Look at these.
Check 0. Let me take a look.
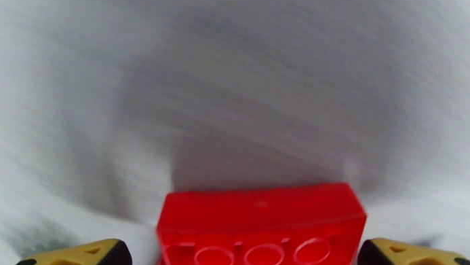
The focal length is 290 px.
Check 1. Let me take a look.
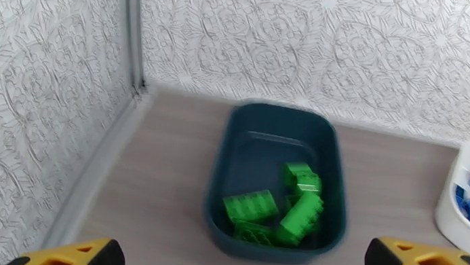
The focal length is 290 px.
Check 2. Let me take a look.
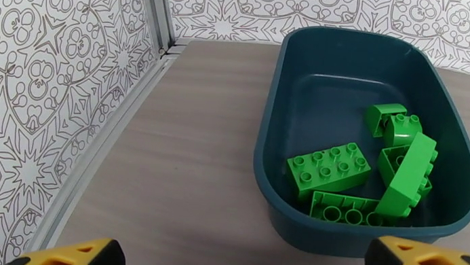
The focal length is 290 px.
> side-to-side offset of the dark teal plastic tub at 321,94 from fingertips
Right 3.7 in.
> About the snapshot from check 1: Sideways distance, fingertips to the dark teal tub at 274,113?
Right 2.3 in.
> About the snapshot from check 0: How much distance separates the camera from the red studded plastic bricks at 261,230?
3.0 in.
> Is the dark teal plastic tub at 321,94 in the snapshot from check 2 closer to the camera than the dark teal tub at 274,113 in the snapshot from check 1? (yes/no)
Yes.
